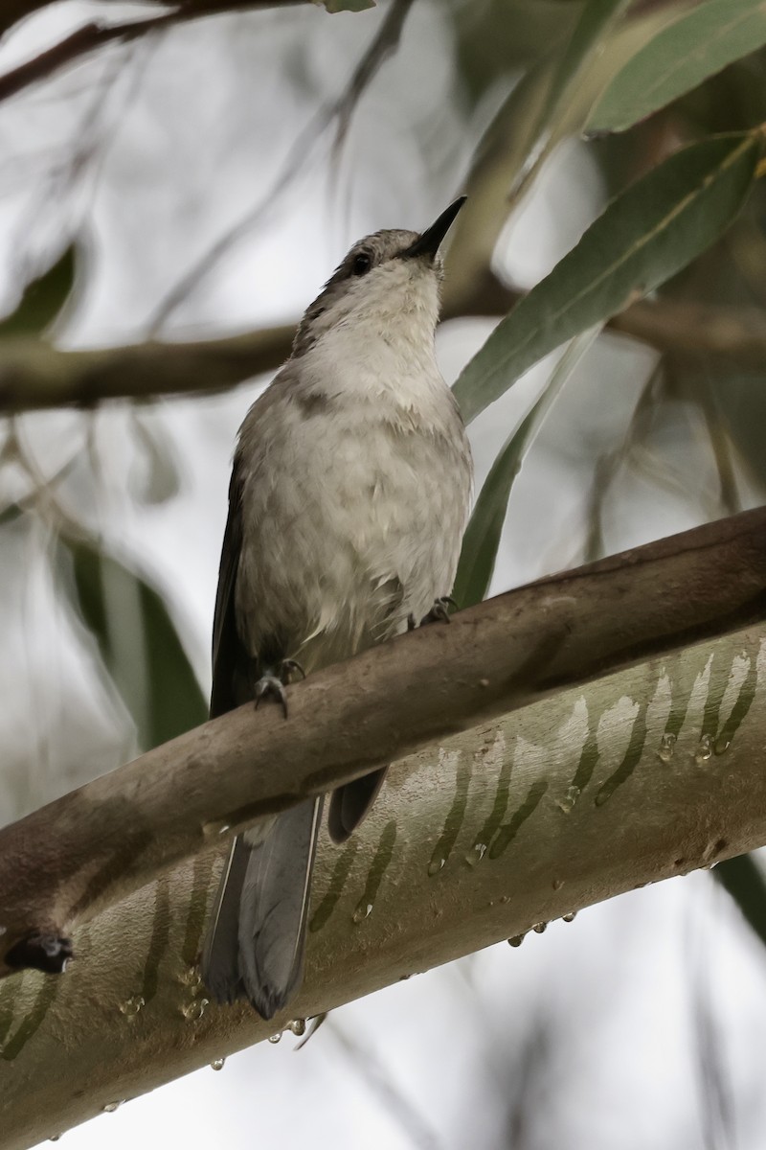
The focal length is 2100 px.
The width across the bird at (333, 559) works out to 0.067m.
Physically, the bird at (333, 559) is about 0.229m in length.
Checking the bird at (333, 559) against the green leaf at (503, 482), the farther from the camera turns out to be the bird.
